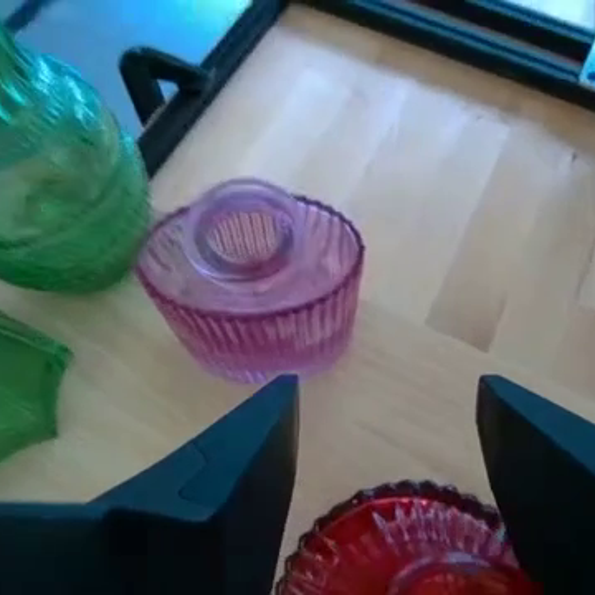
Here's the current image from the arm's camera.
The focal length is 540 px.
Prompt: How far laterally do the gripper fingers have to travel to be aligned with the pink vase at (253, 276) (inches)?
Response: Left: 1.3 inches

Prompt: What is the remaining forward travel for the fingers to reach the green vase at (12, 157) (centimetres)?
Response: 5.8 centimetres

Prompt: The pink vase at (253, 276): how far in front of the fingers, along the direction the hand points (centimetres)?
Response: 4.0 centimetres

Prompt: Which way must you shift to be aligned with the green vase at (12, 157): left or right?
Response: Left

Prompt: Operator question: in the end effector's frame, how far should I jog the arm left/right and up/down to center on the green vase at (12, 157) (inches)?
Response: Left: 4.0 inches and up: 1.7 inches

